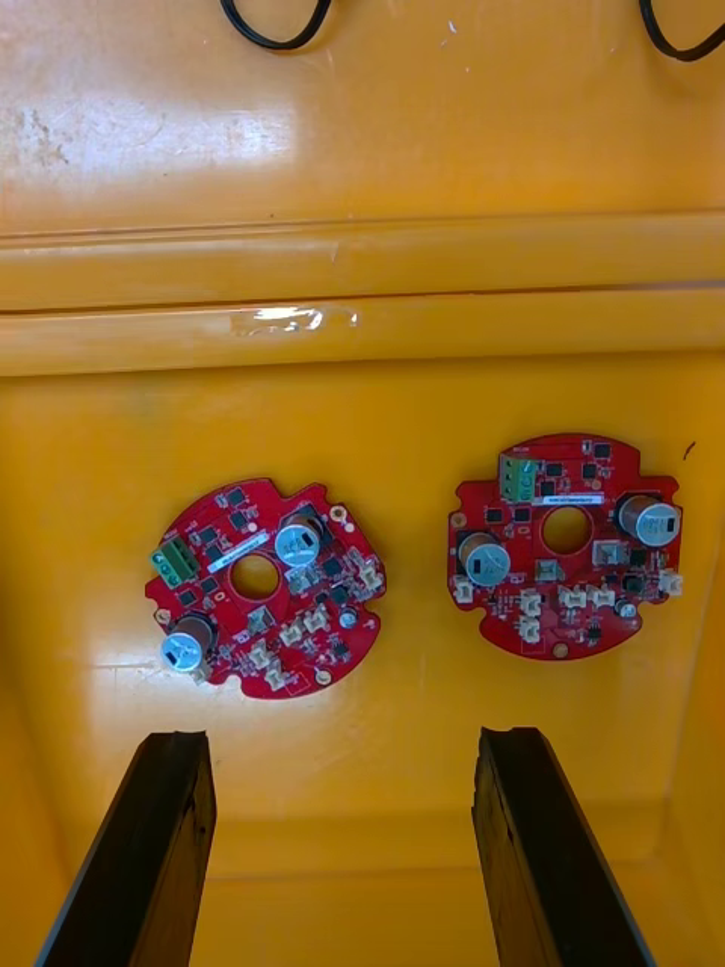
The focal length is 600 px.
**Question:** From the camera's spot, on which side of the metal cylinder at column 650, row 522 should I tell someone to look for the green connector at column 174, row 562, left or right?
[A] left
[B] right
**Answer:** [A] left

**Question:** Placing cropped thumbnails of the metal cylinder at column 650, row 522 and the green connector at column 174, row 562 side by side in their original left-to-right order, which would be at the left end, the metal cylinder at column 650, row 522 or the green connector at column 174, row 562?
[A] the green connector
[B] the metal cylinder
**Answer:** [A] the green connector

